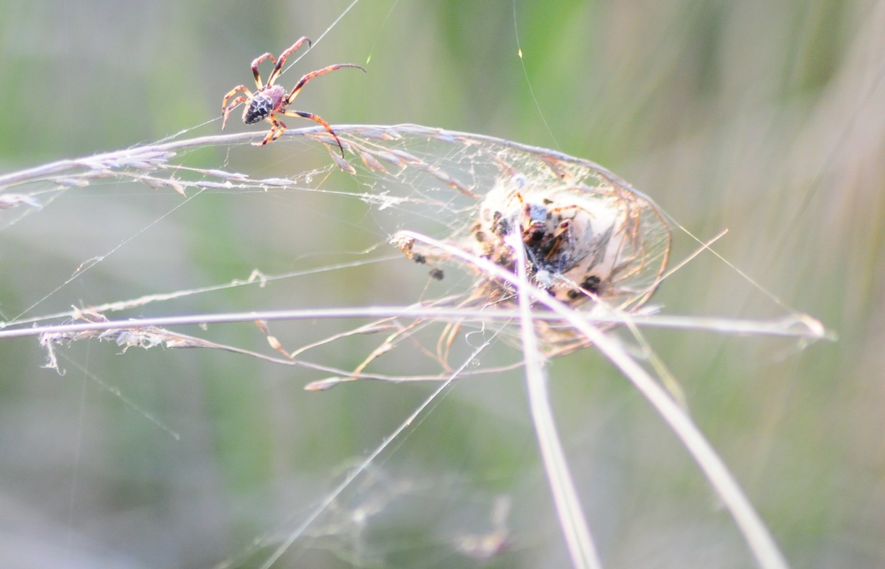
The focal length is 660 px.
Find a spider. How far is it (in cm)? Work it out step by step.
Pixel: (276, 97)
Edge pixels: (223, 117), (361, 67)
Apparent size = sqrt((361 - 223)^2 + (117 - 67)^2) = 147 px
Actual size: about 2.0 cm
Distance = focal length * actual size / apparent size = 660 * 2.0 / 147 = 9.0 cm
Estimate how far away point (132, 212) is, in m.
0.117
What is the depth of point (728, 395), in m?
0.109
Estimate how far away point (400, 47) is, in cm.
11.9
